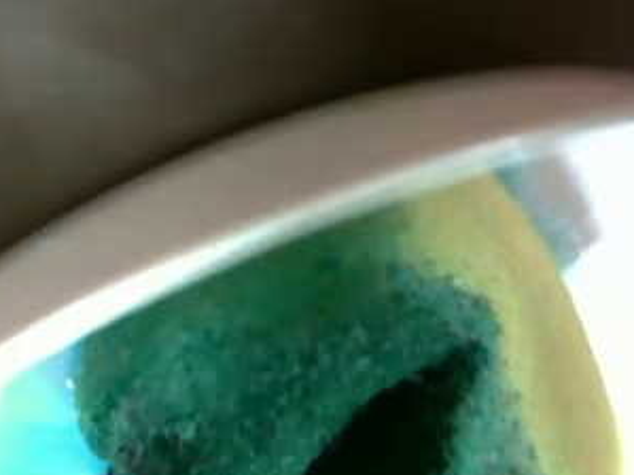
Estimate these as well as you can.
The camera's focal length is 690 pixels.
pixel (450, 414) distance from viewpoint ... 9.3cm
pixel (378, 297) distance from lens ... 8.9cm
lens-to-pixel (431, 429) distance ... 9.3cm
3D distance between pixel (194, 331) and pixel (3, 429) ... 3.2cm
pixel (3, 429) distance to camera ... 8.8cm
